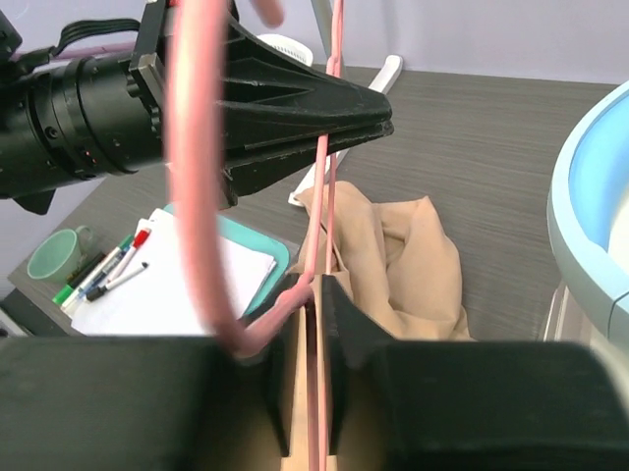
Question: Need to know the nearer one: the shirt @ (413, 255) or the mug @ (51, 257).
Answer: the shirt

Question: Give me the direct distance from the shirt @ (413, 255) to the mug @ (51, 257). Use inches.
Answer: 23.6 inches

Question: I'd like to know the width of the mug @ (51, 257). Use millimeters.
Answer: 114 millimeters

